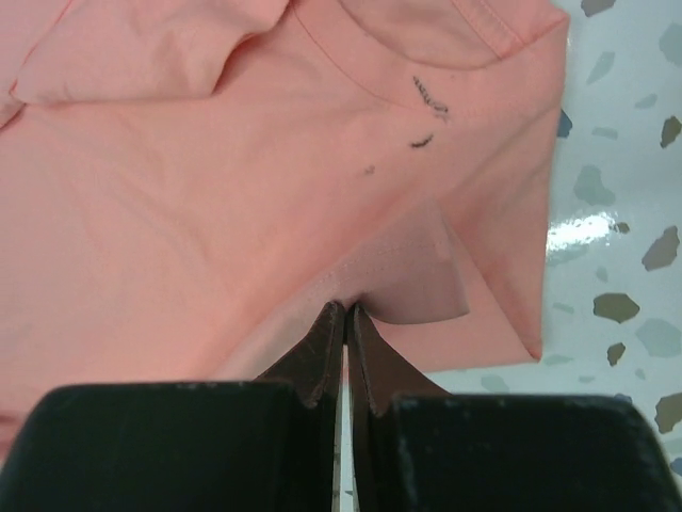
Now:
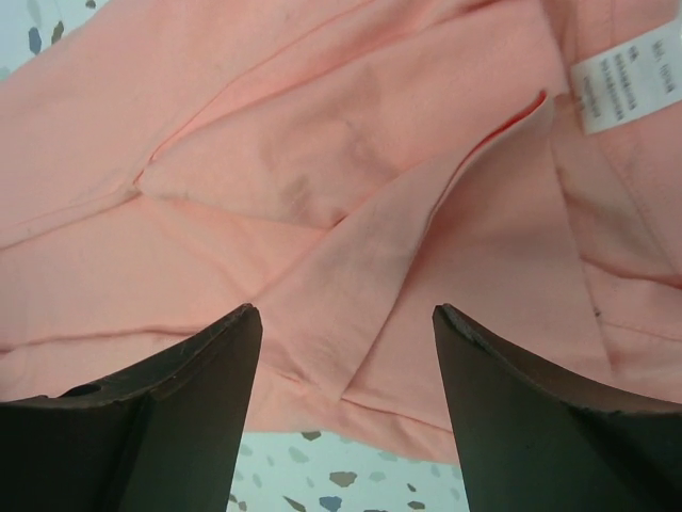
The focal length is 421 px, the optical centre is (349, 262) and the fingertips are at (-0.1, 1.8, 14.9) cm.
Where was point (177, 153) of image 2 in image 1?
[49, 47]
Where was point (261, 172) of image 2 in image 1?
[131, 39]
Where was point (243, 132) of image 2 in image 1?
[106, 2]
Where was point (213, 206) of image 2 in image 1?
[95, 99]
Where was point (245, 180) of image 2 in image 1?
[118, 54]
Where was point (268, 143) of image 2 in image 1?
[132, 6]
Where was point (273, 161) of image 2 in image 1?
[140, 24]
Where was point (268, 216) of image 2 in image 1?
[147, 89]
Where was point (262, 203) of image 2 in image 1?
[139, 74]
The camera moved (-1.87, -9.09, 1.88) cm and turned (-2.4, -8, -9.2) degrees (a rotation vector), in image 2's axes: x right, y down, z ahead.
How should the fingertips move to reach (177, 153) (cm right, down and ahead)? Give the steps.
In image 1: (49, 47)
Lens distortion: small
With the camera's turn undone = (49, 47) rotated by (2.4, 8, 9.2) degrees = (160, 4)
Shift in y = 4 - 153 = -149 px
Pixels from centre = 4 - 262 = -258 px
Depth = (focal length * move down - pixels from centre * move ahead) / shift = (421 * (-9.09) - (-258) * 1.88) / (-149) = (-3826.89 - (-485.04)) / (-149) = -3341.85 / (-149) = 22.4 cm
Right of the camera = (x - centre x) * depth / focal length = (177 - 349) * 22.4 / 421 = -9.2 cm
Down from the camera = (y - centre y) * depth / focal length = (153 - 262) * 22.4 / 421 = -5.8 cm
Offset = (right, down, depth) - fingertips = (-9.2, -5.8, 22.4) - (-0.1, 1.8, 14.9) = (-9.1, -7.6, 7.5) cm
If I closed now, would that point be between the fingertips? no
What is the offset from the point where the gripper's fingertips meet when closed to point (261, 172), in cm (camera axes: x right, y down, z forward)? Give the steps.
In image 1: (131, 39)
Lens distortion: small
With the camera's turn undone = (131, 39) rotated by (2.4, 8, 9.2) degrees = (234, 2)
Shift in y = 2 - 172 = -170 px
Pixels from centre = 2 - 262 = -260 px
Depth = (focal length * move down - pixels from centre * move ahead) / shift = (421 * (-9.09) - (-260) * 1.88) / (-170) = (-3826.89 - (-488.8)) / (-170) = -3338.09 / (-170) = 19.6 cm
Right of the camera = (x - centre x) * depth / focal length = (261 - 349) * 19.6 / 421 = -4.1 cm
Down from the camera = (y - centre y) * depth / focal length = (172 - 262) * 19.6 / 421 = -4.2 cm
Offset = (right, down, depth) - fingertips = (-4.1, -4.2, 19.6) - (-0.1, 1.8, 14.9) = (-4.0, -6.0, 4.7) cm
If I closed now, would that point be between the fingertips? no
